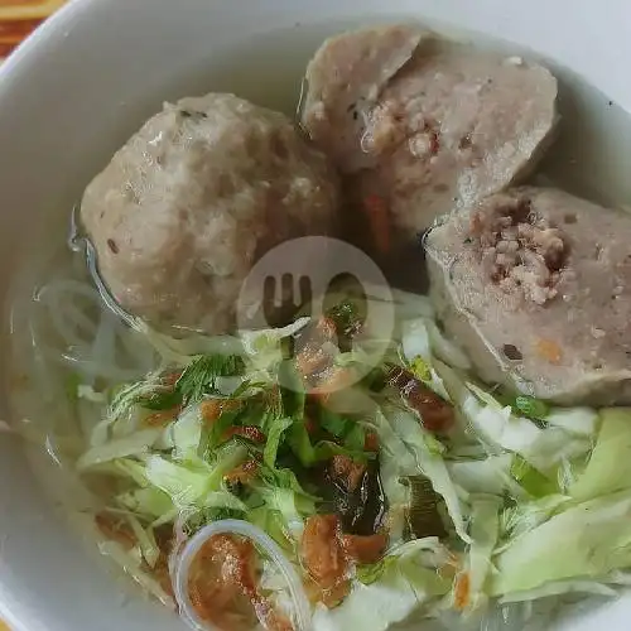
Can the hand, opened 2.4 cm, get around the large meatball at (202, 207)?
No
